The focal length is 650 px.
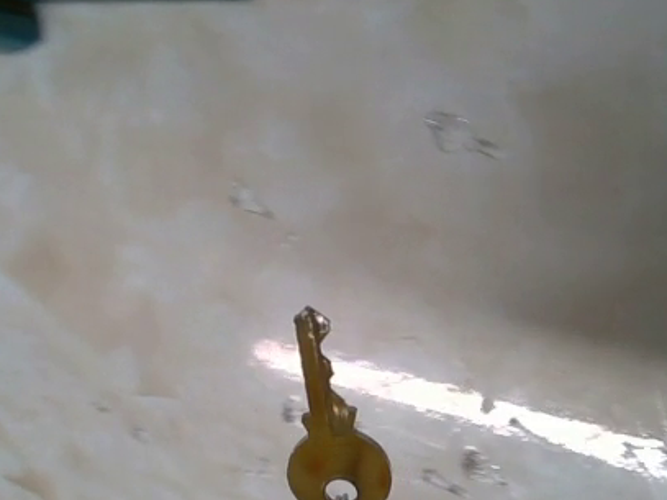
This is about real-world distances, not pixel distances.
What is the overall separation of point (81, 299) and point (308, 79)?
9.5 centimetres

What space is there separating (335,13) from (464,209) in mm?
48

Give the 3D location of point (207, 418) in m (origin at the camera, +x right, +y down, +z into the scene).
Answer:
(-0.034, 0.046, 0.173)

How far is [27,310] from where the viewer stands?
198mm

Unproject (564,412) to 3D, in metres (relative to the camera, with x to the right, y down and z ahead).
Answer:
(0.047, 0.033, 0.129)

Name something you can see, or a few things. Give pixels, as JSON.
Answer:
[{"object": "key", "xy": [333, 435]}]

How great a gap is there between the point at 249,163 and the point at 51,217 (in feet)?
0.230

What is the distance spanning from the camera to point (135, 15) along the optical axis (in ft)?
0.524

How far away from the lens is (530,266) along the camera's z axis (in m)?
0.127

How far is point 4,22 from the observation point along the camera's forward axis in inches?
6.42

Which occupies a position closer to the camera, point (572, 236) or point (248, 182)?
point (572, 236)

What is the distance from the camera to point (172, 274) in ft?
0.554

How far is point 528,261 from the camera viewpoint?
0.418ft

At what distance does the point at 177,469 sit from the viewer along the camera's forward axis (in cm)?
18.1

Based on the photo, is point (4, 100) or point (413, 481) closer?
point (413, 481)

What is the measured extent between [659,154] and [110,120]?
128 millimetres

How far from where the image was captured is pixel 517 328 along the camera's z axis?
0.429 feet

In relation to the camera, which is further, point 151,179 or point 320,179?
point 151,179
